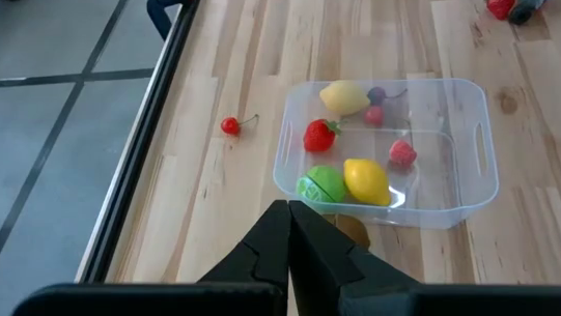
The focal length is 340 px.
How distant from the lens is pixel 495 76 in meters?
0.431

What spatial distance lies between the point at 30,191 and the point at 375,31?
1.768m

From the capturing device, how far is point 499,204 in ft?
1.156

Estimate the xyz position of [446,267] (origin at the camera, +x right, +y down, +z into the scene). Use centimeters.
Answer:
(16.0, 10.7, 33.1)

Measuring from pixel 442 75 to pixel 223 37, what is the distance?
1.135 ft

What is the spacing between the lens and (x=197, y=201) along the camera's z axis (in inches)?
16.57

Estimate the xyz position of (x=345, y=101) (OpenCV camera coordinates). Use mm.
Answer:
(83, -73, 437)

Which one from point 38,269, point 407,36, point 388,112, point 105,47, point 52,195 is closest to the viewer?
point 388,112

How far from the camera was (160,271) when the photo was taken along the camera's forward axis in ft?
1.258

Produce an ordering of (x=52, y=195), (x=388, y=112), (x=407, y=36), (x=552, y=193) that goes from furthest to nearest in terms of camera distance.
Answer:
(x=52, y=195) > (x=407, y=36) > (x=388, y=112) > (x=552, y=193)

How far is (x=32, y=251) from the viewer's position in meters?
1.400

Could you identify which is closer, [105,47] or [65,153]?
[65,153]

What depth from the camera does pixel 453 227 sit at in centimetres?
35.0

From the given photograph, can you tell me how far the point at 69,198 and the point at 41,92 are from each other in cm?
86.0

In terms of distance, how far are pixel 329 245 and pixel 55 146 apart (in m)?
2.013

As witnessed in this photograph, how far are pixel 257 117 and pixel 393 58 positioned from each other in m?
0.207

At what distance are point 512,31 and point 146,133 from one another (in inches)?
20.59

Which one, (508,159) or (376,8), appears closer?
(508,159)

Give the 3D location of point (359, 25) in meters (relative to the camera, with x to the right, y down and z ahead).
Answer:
(0.120, -0.204, 0.522)

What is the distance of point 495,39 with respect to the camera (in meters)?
0.459

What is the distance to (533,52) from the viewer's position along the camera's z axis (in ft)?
1.435

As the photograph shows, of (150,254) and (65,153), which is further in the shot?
(65,153)

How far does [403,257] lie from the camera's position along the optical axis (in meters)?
0.343
